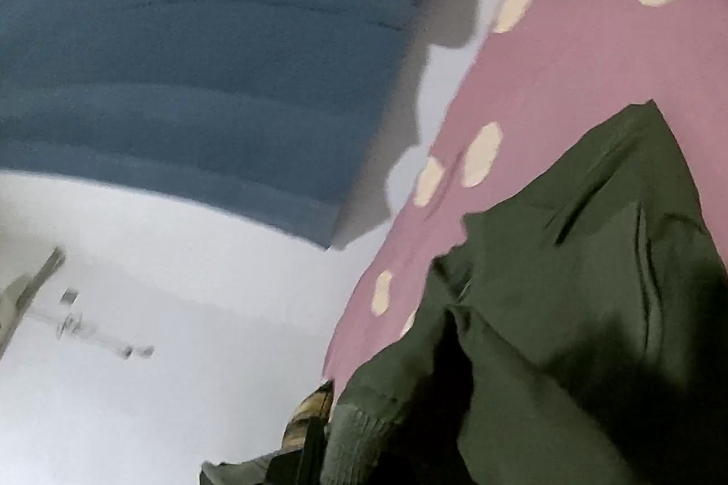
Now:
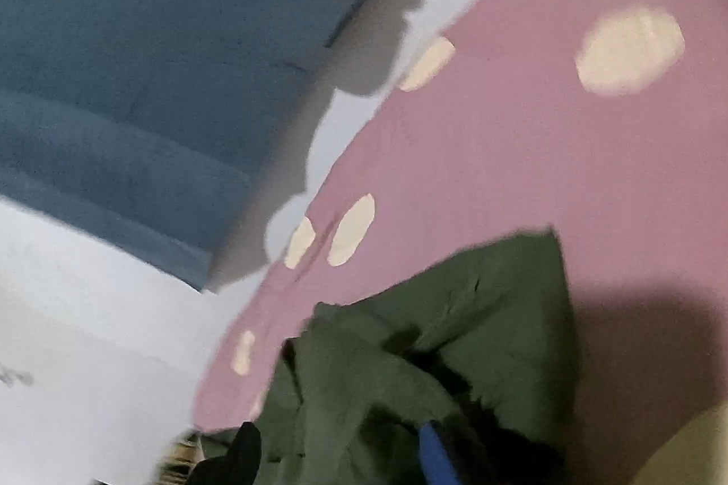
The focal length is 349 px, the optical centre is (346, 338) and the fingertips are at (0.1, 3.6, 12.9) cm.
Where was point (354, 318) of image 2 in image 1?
[505, 210]
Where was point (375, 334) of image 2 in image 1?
[528, 215]
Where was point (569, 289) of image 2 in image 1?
[679, 145]
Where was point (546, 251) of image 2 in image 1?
[655, 116]
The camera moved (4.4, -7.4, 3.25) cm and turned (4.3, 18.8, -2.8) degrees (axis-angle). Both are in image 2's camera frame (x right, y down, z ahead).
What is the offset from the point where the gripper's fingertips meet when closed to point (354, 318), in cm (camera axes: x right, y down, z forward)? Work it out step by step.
In image 1: (505, 210)
Lens distortion: too large to triangulate
Depth by eye: about 30.5 cm
Right of the camera = (x - centre x) * depth / focal length = (354 - 346) * 30.5 / 349 = 0.7 cm
Down from the camera = (y - centre y) * depth / focal length = (318 - 338) * 30.5 / 349 = -1.7 cm
From the fingertips = (right, down, depth) - fingertips = (0.7, -1.7, 30.5) - (0.1, 3.6, 12.9) = (0.6, -5.3, 17.6) cm
Between the fingers? no
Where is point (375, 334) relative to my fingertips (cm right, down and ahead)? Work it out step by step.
In image 1: (528, 215)
Lens distortion: too large to triangulate
Depth by eye: about 26.4 cm
Right of the camera = (x - centre x) * depth / focal length = (375 - 346) * 26.4 / 349 = 2.2 cm
Down from the camera = (y - centre y) * depth / focal length = (334 - 338) * 26.4 / 349 = -0.3 cm
From the fingertips = (right, down, depth) - fingertips = (2.2, -0.3, 26.4) - (0.1, 3.6, 12.9) = (2.1, -3.9, 13.5) cm
Between the fingers? no
